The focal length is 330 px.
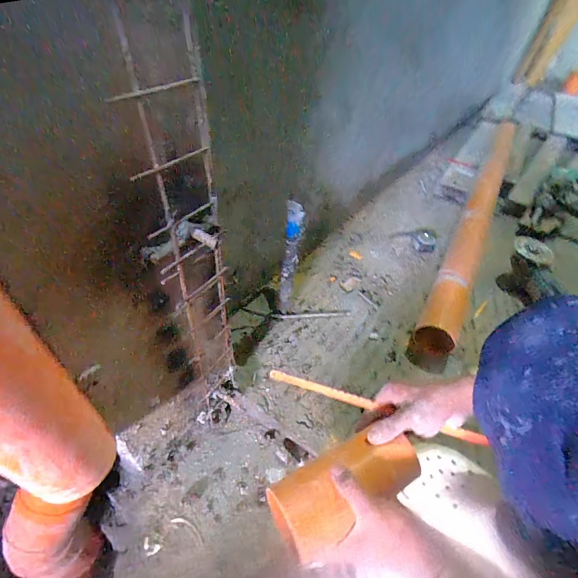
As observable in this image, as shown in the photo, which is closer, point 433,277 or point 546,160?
point 433,277

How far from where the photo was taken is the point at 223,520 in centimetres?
50.2

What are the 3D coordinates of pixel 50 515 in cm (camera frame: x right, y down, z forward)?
(-36.0, 34.3, 50.3)

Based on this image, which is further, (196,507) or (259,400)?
(259,400)

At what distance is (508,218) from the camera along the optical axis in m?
1.064

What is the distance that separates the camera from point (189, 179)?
12.41 inches

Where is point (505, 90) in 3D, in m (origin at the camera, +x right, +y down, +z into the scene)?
(1.365, -1.253, 2.099)

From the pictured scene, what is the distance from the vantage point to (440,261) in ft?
3.078

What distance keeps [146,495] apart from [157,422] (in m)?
0.106

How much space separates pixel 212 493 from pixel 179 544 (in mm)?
74

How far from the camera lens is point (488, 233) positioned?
1.067m

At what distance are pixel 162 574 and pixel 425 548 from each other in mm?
364

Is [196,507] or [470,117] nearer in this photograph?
[196,507]

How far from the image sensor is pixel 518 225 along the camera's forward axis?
3.387 feet

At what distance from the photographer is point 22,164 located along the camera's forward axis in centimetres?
25.4

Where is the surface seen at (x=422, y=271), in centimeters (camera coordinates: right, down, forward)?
(37.8, -4.8, 94.0)

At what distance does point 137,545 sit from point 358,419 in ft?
1.242

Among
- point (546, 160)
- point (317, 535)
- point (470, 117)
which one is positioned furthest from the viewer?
point (470, 117)

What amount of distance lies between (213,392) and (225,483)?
0.467 ft

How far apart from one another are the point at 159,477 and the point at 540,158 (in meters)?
1.821

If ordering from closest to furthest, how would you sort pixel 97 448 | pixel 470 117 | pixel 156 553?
pixel 156 553
pixel 97 448
pixel 470 117

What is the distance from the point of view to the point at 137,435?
55.1 centimetres

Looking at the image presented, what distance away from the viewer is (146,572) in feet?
1.508
